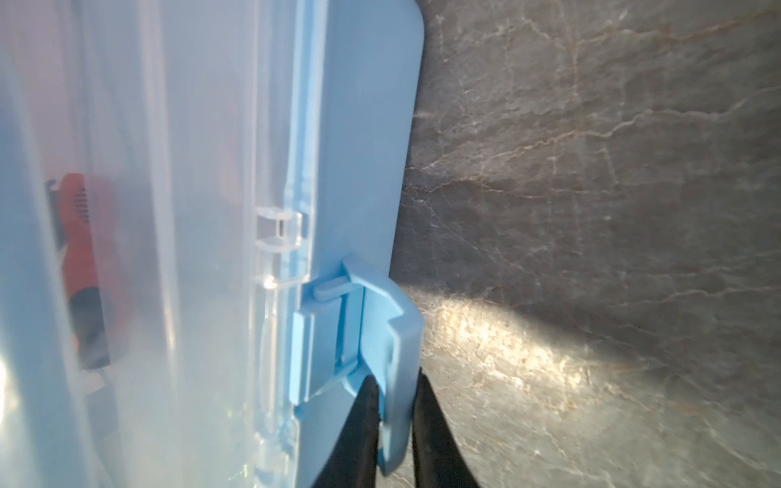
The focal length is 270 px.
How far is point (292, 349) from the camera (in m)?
0.09
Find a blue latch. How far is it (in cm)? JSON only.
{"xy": [356, 321], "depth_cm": 9.9}
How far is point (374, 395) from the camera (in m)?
0.09
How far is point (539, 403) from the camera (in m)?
0.12
